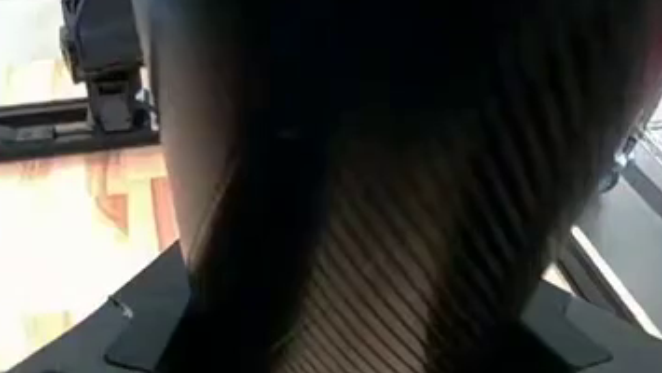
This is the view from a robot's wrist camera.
the spot at pixel (495, 114) z-depth: 50 millimeters
3D distance between the spot at pixel (353, 342) and the spot at pixel (433, 321): 9 millimeters
distance camera to the spot at pixel (353, 342): 68 millimeters
range offset the spot at pixel (68, 120) behind the spot at pixel (101, 235): 87 millimeters
